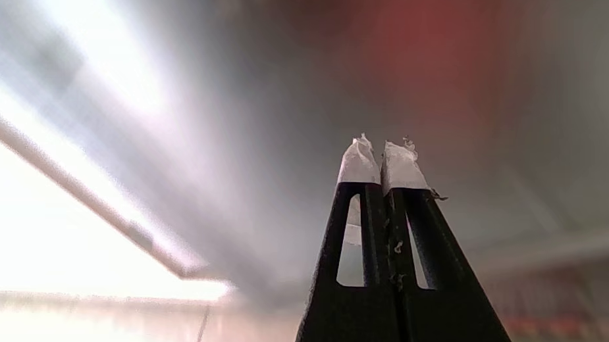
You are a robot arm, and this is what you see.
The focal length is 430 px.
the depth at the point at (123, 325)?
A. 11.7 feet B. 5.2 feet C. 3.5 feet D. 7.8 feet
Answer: B
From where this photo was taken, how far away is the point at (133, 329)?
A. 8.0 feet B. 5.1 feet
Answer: B
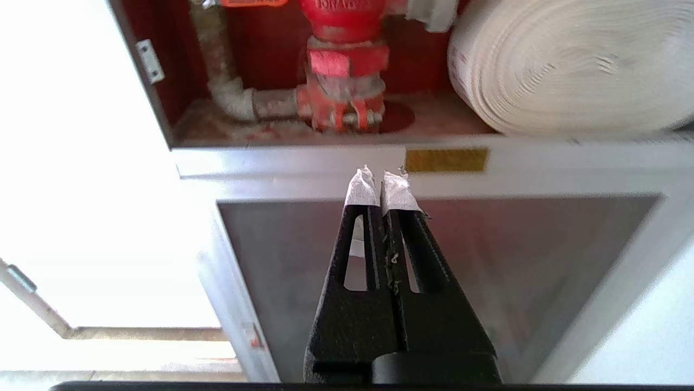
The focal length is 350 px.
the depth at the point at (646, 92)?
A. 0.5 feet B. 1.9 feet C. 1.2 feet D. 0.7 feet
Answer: C
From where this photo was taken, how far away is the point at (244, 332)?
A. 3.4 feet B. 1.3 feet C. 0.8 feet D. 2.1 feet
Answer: D
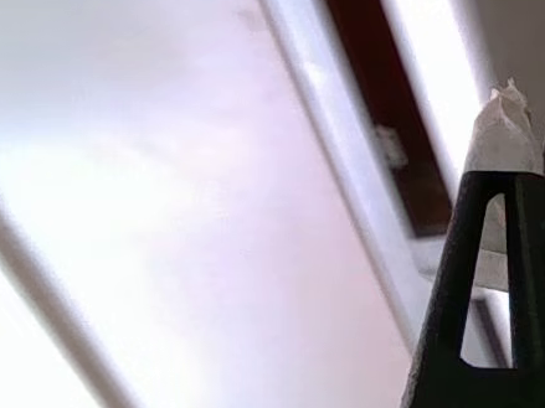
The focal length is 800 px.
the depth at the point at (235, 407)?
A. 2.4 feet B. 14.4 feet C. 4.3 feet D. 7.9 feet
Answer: C
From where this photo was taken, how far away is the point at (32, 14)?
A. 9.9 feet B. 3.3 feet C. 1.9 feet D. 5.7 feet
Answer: B
